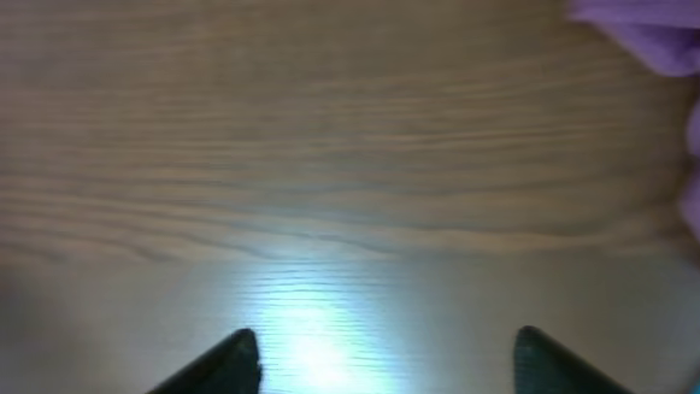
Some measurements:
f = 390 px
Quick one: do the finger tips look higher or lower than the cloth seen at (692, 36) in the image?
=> The finger tips are lower in the image.
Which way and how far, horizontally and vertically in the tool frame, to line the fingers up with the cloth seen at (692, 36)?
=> Move the gripper 17.6 centimeters to the right and 7.2 centimeters up.
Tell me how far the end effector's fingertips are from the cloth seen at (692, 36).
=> Close to 25.7 centimeters.
